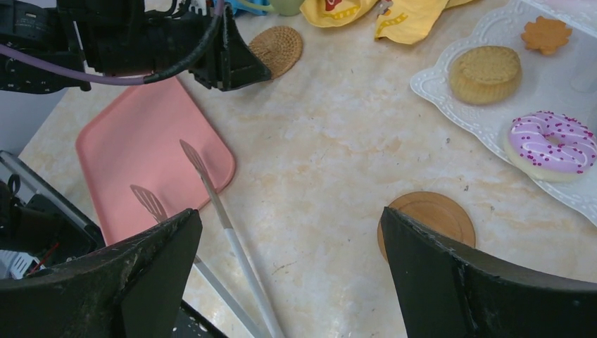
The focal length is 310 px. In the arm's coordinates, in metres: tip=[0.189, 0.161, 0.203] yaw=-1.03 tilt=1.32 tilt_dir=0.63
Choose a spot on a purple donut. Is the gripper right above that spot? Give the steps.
Purple donut: pixel (550, 139)
Spot straight below the gripper: (355, 266)
Gap right in the picture ~ 0.187 m
Gap up in the picture ~ 0.094 m
Picture right, in the arm's axes = (cos(yaw), sin(yaw)) = (cos(-1.03), sin(-1.03)) = (0.515, -0.857)
Picture up, in the arm's axes = (-sin(yaw), cos(yaw)) = (0.857, 0.515)
Move = gap right * picture right + gap up * picture up = 0.187 * (0.515, -0.857) + 0.094 * (0.857, 0.515) = (0.177, -0.112) m
Target = tip + move = (0.189, 0.161) + (0.177, -0.112) = (0.366, 0.049) m
Length of the move = sqrt(0.177**2 + (-0.112)**2) = 0.209 m
Lined up (within 0.02 m)? 0.209 >= 0.02, so no
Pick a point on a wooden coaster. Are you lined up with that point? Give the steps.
Wooden coaster: pixel (426, 205)
Spot straight below the gripper: (355, 266)
Gap right in the picture ~ 0.077 m
Gap up in the picture ~ 0.054 m
Picture right, in the arm's axes = (cos(yaw), sin(yaw)) = (cos(-1.03), sin(-1.03)) = (0.515, -0.857)
Picture up, in the arm's axes = (-sin(yaw), cos(yaw)) = (0.857, 0.515)
Move = gap right * picture right + gap up * picture up = 0.077 * (0.515, -0.857) + 0.054 * (0.857, 0.515) = (0.086, -0.038) m
Target = tip + move = (0.189, 0.161) + (0.086, -0.038) = (0.275, 0.123) m
Length of the move = sqrt(0.086**2 + (-0.038)**2) = 0.094 m
Lined up (within 0.02 m)? 0.094 >= 0.02, so no
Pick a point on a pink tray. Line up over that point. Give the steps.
Pink tray: pixel (129, 151)
Spot straight below the gripper: (355, 266)
Gap right in the picture ~ -0.353 m
Gap up in the picture ~ 0.198 m
Picture right, in the arm's axes = (cos(yaw), sin(yaw)) = (cos(-1.03), sin(-1.03)) = (0.515, -0.857)
Picture up, in the arm's axes = (-sin(yaw), cos(yaw)) = (0.857, 0.515)
Move = gap right * picture right + gap up * picture up = -0.353 * (0.515, -0.857) + 0.198 * (0.857, 0.515) = (-0.012, 0.404) m
Target = tip + move = (0.189, 0.161) + (-0.012, 0.404) = (0.177, 0.565) m
Length of the move = sqrt((-0.012)**2 + 0.404**2) = 0.404 m
Already lined up (within 0.02 m)? 0.404 >= 0.02, so no
